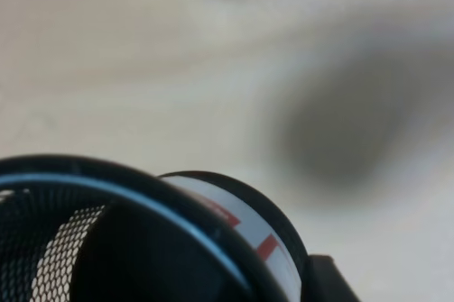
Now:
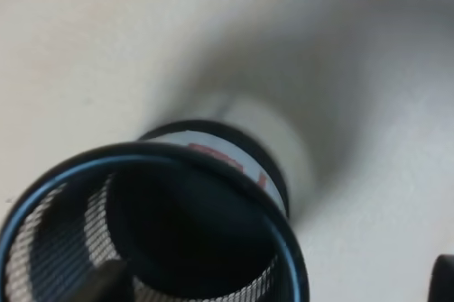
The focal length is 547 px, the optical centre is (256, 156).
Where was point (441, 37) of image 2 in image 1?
out of view
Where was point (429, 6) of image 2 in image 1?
out of view
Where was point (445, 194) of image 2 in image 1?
out of view
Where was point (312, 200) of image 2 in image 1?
out of view
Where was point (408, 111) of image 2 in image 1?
out of view
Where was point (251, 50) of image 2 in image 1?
out of view
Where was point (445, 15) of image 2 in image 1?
out of view
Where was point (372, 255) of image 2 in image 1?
out of view
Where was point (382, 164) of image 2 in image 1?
out of view
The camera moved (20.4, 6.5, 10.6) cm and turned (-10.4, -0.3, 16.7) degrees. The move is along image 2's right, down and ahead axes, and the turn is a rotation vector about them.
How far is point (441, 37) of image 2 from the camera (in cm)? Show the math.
Same point in image 1: out of view, so can't triangulate
Depth by eye ~ 23.6 cm
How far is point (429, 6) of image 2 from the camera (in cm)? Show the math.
Same point in image 1: out of view, so can't triangulate
Depth by eye ~ 23.4 cm
